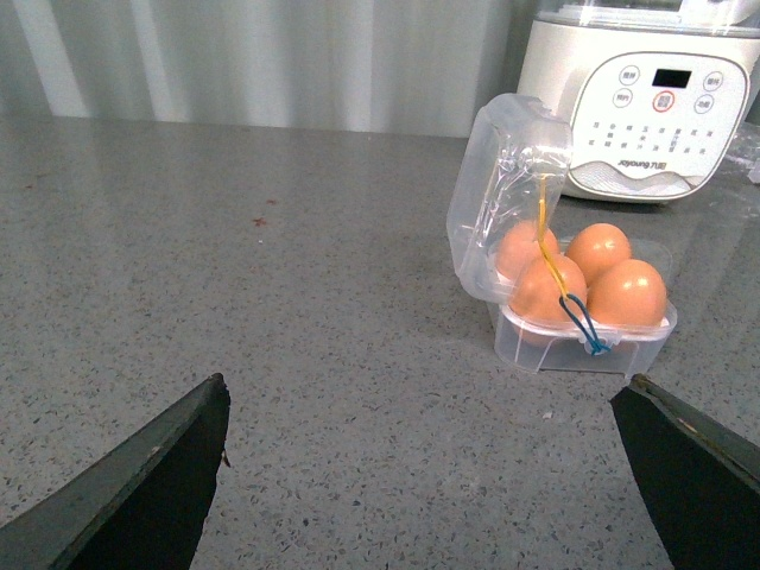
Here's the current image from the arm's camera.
Check whether the box at column 559, row 342 lies right of the TCP. Answer yes or no.
Yes.
Could you estimate how far the box at column 559, row 342 is from the camera? Don't use digits.
Two hundred fifty-eight millimetres.
